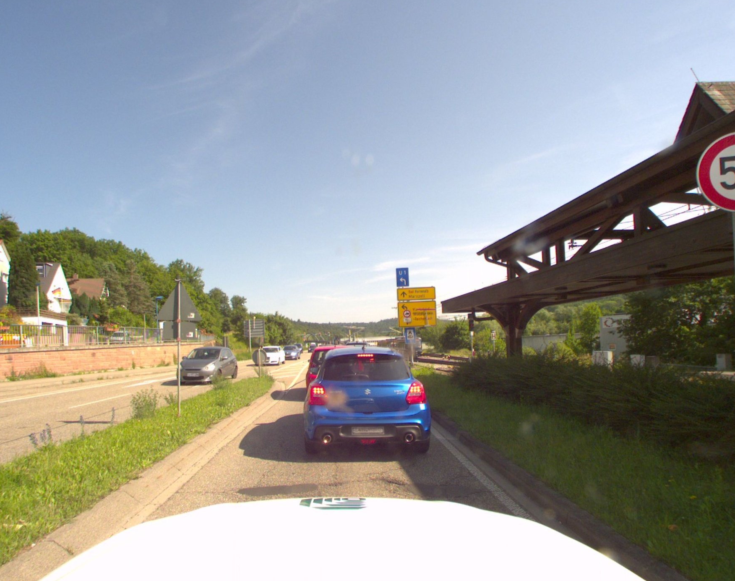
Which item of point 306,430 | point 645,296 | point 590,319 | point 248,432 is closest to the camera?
point 306,430

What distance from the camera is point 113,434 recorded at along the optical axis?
218 inches

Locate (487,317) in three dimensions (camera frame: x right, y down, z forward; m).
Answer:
(3.90, 0.95, 14.06)

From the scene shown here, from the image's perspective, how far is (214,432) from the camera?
6.26 m

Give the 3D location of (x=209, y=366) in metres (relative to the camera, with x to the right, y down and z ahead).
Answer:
(-6.32, 2.97, 15.31)

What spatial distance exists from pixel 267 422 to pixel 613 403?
571cm

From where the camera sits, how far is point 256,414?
27.7ft

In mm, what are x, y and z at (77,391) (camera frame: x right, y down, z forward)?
(-10313, 3495, 13130)

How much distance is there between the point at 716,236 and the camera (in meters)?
5.42

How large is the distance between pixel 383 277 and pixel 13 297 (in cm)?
5236

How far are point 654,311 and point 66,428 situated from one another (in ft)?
123

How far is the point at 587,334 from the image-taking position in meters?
65.6

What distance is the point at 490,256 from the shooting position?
45.1 feet

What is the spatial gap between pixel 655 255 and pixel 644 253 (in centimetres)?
19

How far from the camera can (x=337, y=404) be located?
5214 millimetres

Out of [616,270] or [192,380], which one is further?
[192,380]

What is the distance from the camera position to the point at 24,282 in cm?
4751

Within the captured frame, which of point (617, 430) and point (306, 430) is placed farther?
point (617, 430)

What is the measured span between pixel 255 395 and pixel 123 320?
2494 inches

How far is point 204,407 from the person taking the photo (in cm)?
790

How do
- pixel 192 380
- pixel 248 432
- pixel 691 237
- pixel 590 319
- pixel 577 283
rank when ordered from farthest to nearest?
pixel 590 319
pixel 192 380
pixel 577 283
pixel 248 432
pixel 691 237

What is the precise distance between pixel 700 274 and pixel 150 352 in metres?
27.4

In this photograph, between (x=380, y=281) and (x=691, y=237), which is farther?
(x=380, y=281)
